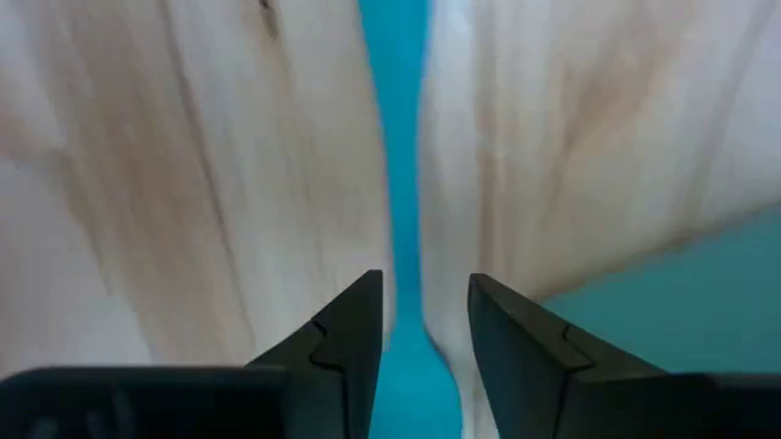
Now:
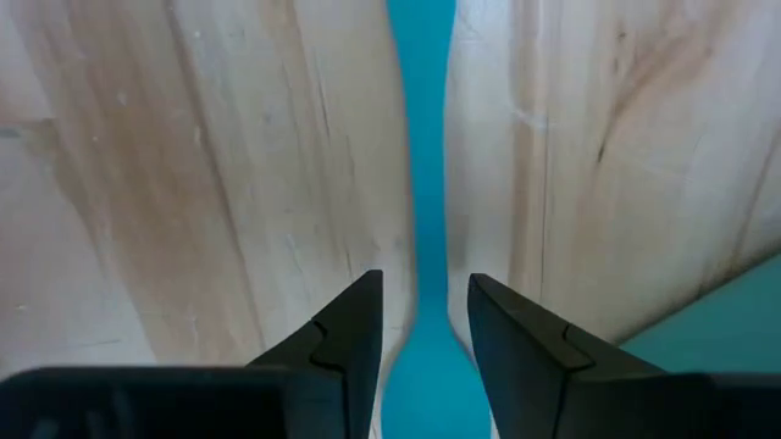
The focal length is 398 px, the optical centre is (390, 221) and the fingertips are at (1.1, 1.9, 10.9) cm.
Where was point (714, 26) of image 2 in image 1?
[648, 71]
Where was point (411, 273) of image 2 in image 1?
[390, 280]
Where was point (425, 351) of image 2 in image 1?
[402, 354]
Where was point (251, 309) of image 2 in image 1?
[244, 316]
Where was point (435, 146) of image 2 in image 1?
[410, 170]
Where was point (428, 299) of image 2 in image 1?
[405, 303]
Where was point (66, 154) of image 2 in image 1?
[76, 178]
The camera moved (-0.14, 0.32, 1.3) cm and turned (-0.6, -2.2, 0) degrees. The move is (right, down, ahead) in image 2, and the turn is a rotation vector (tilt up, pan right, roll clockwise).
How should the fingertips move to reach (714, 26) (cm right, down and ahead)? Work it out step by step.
Same point in image 1: (648, 71)
Lens distortion: small
Corrected for the turn = (648, 71) rotated by (0.6, 2.2, 0) degrees = (671, 62)
Shift in x = 671 − 714 = -43 px
Pixels from centre = 671 − 390 = 281 px
Depth = (focal length × move right − pixels from centre × move ahead) ÷ shift = (398 × (-0.14) − 281 × 1.3) ÷ (-43) = (-55.72 − 365.3) ÷ (-43) = -421.02 ÷ (-43) = 9.8 cm
Right of the camera ≈ 8.1 cm
Down from the camera ≈ -4.9 cm
Offset = (right, down, depth) − fingertips = (8.1, -4.9, 9.8) − (1.1, 1.9, 10.9) = (7.0, -6.8, -1.1) cm
Between the fingers? no
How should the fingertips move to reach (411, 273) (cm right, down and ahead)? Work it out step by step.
Same point in image 1: (390, 280)
Lens distortion: small
Corrected for the turn = (390, 280) rotated by (0.6, 2.2, 0) degrees = (405, 276)
Shift in x = 405 − 411 = -6 px, too small to triangulate
Estimated depth ≈ 11.8 cm
Right of the camera = (x − centre x) × depth ÷ focal length = (411 − 390) × 11.8 ÷ 398 = 0.6 cm
Down from the camera = (y − centre y) × depth ÷ focal length = (273 − 221) × 11.8 ÷ 398 = 1.5 cm
Offset = (right, down, depth) − fingertips = (0.6, 1.5, 11.8) − (1.1, 1.9, 10.9) = (-0.5, -0.4, 0.9) cm
Between the fingers? maybe
